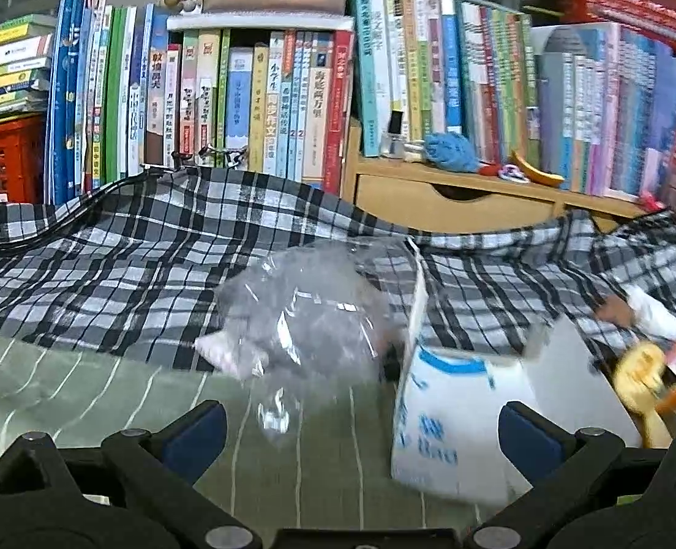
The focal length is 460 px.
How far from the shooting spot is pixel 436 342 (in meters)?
0.32

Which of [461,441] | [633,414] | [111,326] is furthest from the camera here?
[111,326]

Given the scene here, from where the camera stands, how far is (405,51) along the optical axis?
0.48m

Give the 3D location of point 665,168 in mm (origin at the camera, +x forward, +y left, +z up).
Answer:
(509, -452, 155)

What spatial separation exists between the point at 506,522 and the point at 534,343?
0.820 feet

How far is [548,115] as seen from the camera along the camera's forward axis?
49.0 cm

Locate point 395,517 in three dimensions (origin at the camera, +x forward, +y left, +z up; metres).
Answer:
(0.183, -0.025, -0.108)

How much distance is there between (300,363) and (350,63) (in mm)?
312

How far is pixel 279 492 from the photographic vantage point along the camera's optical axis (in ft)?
0.61

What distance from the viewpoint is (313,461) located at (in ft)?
0.68

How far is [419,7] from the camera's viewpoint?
458 mm

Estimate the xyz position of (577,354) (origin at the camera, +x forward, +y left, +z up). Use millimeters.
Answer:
(241, -141, -46)

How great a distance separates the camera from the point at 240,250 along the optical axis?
44.8 cm

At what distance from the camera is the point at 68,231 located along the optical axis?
0.43 meters

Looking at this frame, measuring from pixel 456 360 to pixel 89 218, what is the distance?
39.6 cm

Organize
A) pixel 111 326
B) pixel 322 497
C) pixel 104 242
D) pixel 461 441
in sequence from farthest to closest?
pixel 104 242, pixel 111 326, pixel 461 441, pixel 322 497

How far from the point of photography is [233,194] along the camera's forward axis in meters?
0.46

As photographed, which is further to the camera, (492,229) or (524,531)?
(492,229)

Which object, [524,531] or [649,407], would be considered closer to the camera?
[524,531]

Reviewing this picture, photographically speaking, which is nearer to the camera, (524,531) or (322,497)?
(524,531)

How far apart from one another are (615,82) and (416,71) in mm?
249

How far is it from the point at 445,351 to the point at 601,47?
1.381 ft

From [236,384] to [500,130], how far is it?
0.44 metres
